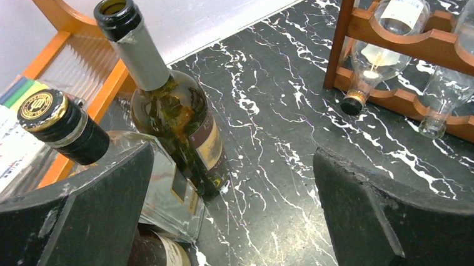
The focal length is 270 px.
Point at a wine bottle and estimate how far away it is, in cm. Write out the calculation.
Pixel: (171, 111)
Opposite edges: (132, 118), (187, 75)
Apparent span = √((187 − 132)² + (118 − 75)²) = 70 px
Physical span ≈ 6.4 cm
Distance from the camera = focal length × physical span ÷ apparent span = 270 × 6.4 ÷ 70 = 24.7 cm
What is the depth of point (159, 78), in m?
0.218
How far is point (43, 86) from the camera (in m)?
0.315
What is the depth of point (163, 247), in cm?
26.4
